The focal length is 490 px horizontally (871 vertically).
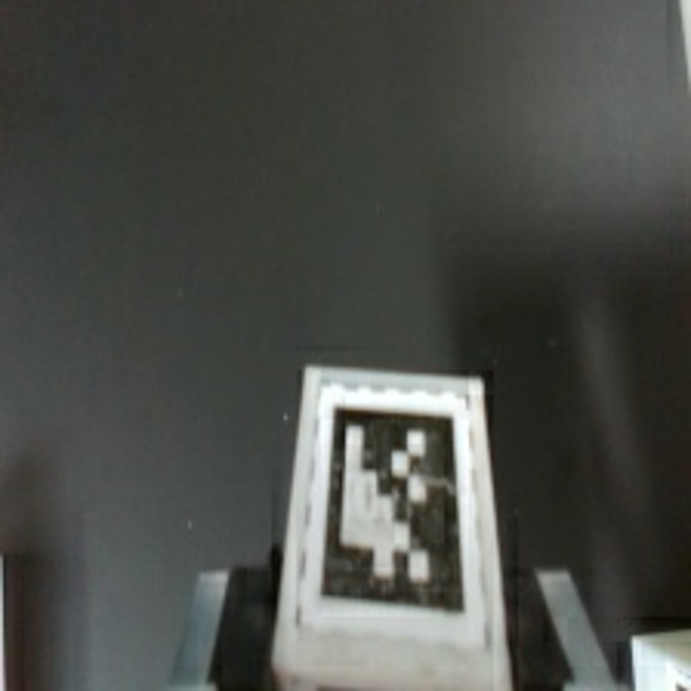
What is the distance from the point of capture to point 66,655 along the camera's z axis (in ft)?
0.645

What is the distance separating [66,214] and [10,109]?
0.041 m

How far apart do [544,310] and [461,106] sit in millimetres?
63

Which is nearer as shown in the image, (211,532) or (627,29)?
(211,532)

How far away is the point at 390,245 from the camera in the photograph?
213mm

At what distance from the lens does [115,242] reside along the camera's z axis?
21.4 centimetres

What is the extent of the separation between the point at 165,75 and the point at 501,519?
0.603ft

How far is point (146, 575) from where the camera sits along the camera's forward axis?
7.85 inches

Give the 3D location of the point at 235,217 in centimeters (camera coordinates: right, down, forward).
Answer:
(-5.0, -3.0, 21.5)

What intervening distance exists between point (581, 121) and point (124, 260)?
20.4 cm

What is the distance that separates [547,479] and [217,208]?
156mm

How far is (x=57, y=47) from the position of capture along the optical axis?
224mm

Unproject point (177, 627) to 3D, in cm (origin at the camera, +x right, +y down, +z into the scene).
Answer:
(-7.0, 6.5, 19.8)

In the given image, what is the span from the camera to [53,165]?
21.8cm

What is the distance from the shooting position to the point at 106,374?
0.207 metres

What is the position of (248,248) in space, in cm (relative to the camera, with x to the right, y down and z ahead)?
(-4.5, -2.3, 21.3)

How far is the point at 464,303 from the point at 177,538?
133 mm

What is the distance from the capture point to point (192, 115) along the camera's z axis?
220 mm

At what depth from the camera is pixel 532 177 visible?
216 millimetres

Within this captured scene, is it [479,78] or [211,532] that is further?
[479,78]
